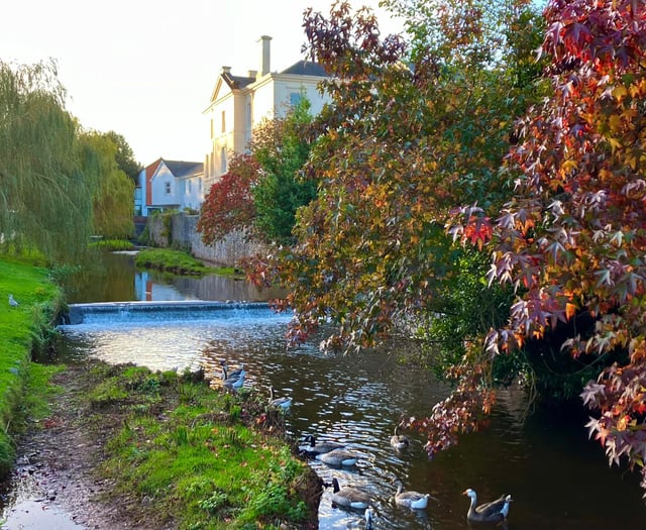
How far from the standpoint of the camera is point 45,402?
12391mm

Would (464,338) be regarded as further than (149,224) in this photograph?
No

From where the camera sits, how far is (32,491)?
343 inches

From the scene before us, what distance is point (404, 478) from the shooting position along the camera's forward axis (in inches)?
406

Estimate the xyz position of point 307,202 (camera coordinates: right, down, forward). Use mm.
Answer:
(-673, -2690, 30672)

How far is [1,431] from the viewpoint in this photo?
9.62 metres

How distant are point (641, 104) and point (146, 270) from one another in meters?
41.7

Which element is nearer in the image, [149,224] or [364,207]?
[364,207]

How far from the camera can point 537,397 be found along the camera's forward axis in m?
13.1

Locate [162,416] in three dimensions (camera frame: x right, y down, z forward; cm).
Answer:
(-255, 240, 1131)

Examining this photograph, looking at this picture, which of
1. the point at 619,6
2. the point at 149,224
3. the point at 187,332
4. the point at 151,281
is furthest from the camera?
the point at 149,224

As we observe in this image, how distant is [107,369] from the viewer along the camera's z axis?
1462 cm

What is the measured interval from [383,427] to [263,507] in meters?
5.35

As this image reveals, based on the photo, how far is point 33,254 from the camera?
3203cm

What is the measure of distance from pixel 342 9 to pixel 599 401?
6.36 metres

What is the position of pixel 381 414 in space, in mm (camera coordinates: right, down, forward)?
(1087, 2799, 13367)

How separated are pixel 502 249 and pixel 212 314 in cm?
2146

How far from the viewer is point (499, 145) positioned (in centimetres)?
913

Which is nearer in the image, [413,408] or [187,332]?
[413,408]

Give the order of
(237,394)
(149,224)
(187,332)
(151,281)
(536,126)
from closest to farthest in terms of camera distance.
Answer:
(536,126)
(237,394)
(187,332)
(151,281)
(149,224)

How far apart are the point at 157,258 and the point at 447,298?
39000mm

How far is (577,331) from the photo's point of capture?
11.3 metres

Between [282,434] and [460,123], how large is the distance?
17.1 feet
